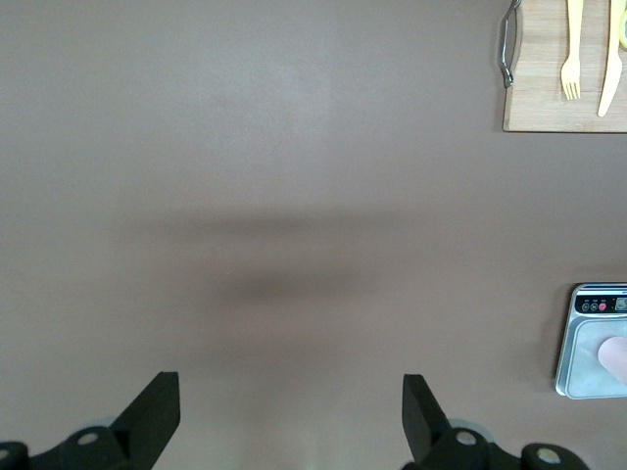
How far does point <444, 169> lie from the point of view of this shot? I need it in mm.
556 mm
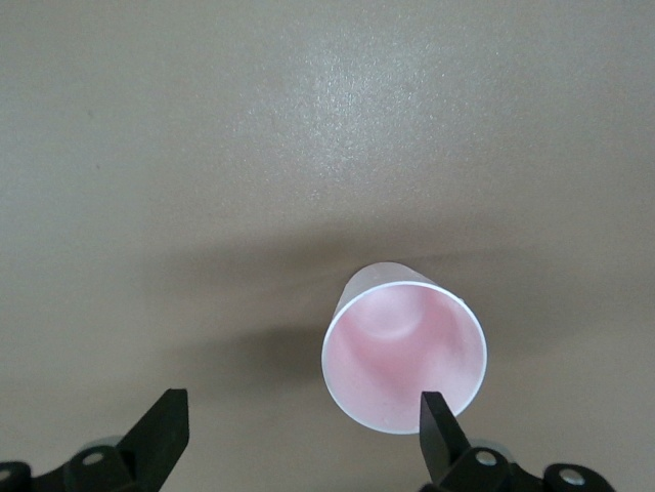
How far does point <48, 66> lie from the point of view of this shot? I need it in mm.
235 mm
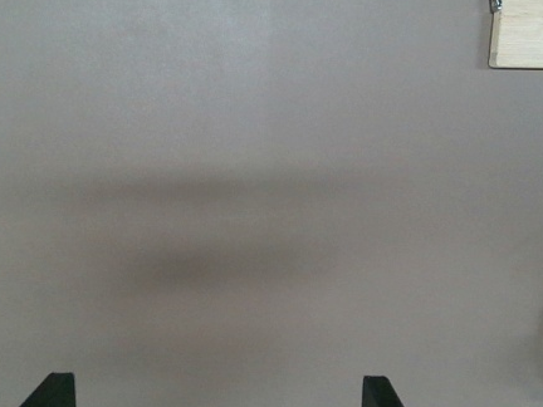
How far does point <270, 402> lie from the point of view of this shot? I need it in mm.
634 mm
